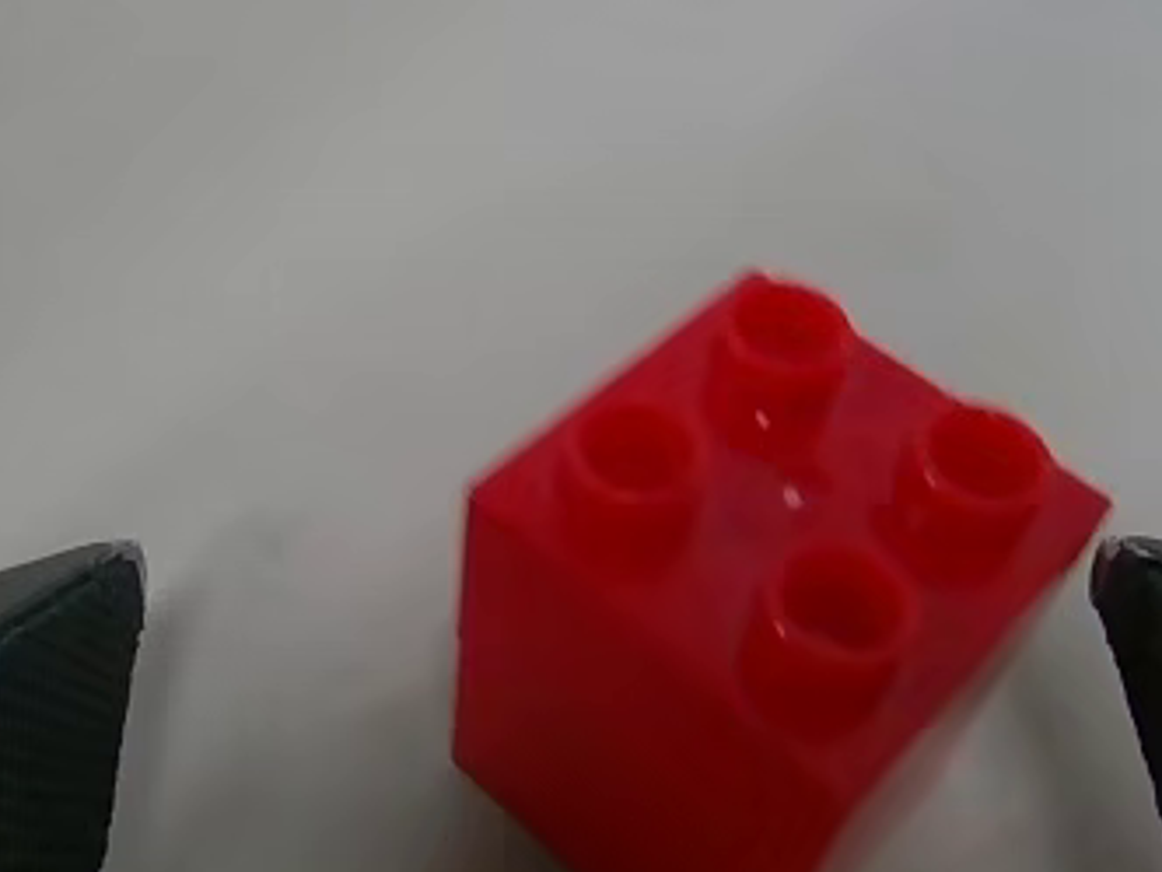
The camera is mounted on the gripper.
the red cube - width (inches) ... 1.1
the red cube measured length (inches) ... 1.7
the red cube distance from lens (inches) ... 3.3
